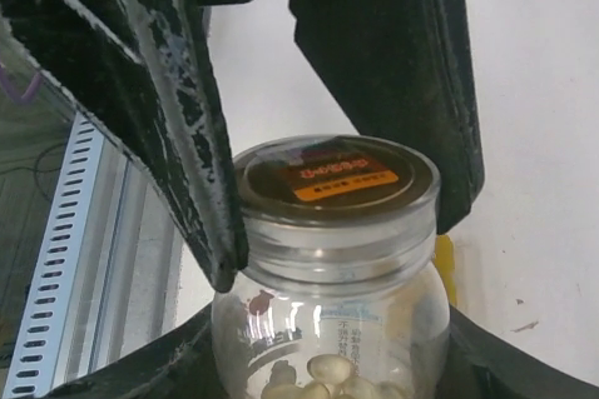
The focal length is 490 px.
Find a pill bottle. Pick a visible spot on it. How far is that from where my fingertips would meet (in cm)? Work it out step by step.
Where the fingertips would meet: at (331, 298), depth ~ 14.9 cm
Pill bottle: at (330, 328), depth ~ 9.0 cm
Forward = object depth - fingertip depth = 9.0 - 14.9 = -5.9 cm
Right of the fingertips ~ 0.0 cm
Down from the fingertips ~ -0.2 cm
Straight-line distance = sqrt(forward**2 + right**2 + down**2) = sqrt((-5.9)**2 + 0.0**2 + (-0.2)**2) = 5.9 cm
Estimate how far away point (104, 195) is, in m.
0.41
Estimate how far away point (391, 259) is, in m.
0.09
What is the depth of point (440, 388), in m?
0.11
